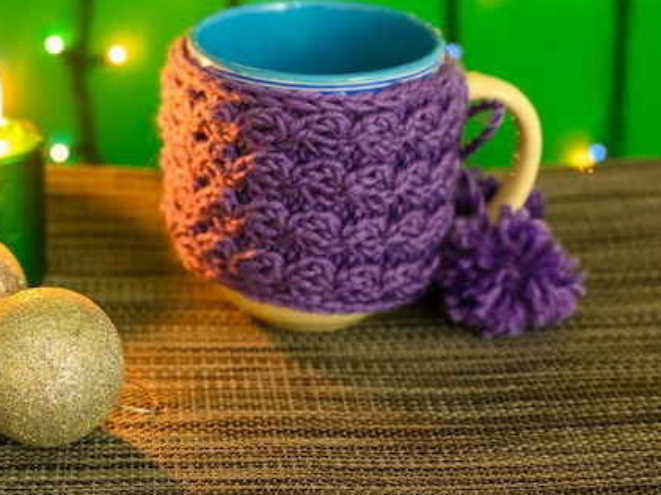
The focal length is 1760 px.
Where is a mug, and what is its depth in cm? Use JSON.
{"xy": [321, 157], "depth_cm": 57.6}
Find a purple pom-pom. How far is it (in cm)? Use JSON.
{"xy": [504, 266], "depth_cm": 62.1}
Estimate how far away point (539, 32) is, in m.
0.741
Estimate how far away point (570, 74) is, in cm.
74.9
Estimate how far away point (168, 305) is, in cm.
64.3
